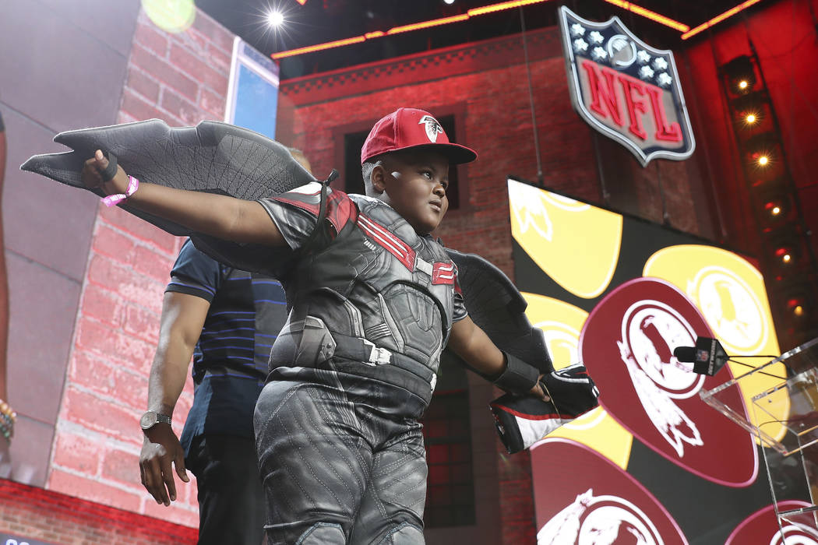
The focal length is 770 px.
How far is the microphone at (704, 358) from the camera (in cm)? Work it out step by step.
Edges: (673, 356), (729, 356)
True size across the line of sight ≈ 29.6 cm
Apparent size = 729 - 673 = 56 px
Distance = focal length · true size / apparent size = 770 · 29.6 / 56 = 407.0 cm
